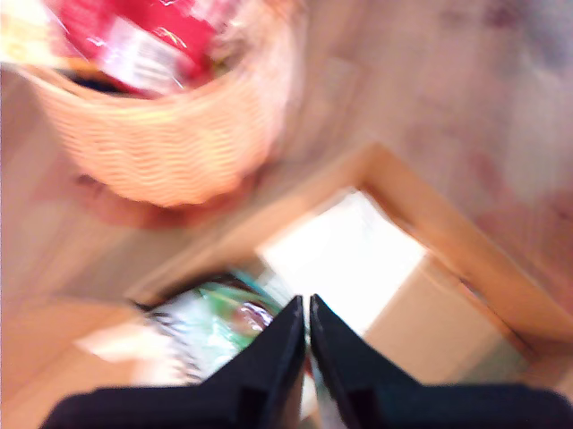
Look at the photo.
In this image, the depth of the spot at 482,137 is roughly 37.4 cm.
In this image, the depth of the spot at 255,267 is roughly 32.4 cm.
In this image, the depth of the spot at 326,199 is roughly 34.8 cm.
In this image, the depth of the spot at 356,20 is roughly 43.3 cm.
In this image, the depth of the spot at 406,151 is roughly 36.8 cm.
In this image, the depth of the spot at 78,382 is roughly 29.0 cm.
